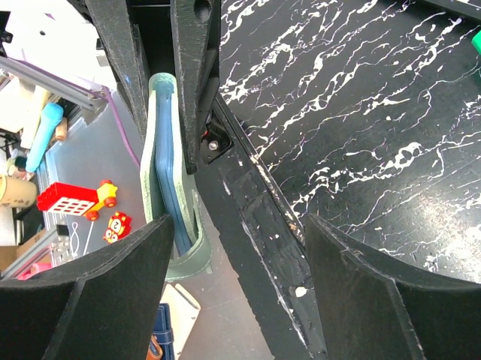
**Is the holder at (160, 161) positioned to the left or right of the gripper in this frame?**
left

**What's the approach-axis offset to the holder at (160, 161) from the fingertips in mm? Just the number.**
5

